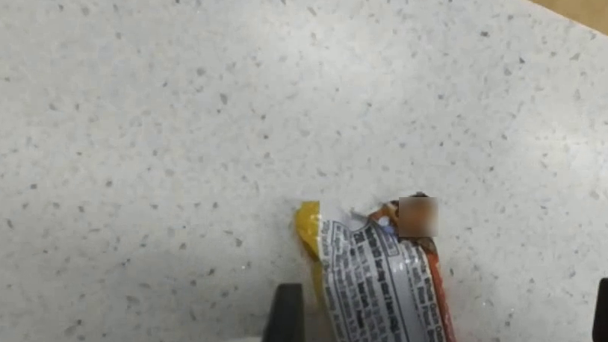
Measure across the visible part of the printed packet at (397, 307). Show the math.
Physical size ≈ 3.8 cm
Endpoints: (329, 319), (445, 300)
Size in the image = sqrt((445 - 329)^2 + (319 - 300)^2) = 118 px
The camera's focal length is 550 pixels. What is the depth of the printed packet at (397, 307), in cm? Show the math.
Distance from the camera = focal length * physical size / size in the image = 550 * 3.8 / 118 = 17.7 cm
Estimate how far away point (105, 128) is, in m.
0.19
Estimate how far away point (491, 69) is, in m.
0.20
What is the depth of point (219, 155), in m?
0.20
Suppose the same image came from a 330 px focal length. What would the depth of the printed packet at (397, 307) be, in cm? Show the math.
Distance from the camera = focal length * physical size / size in the image = 330 * 3.8 / 118 = 10.6 cm
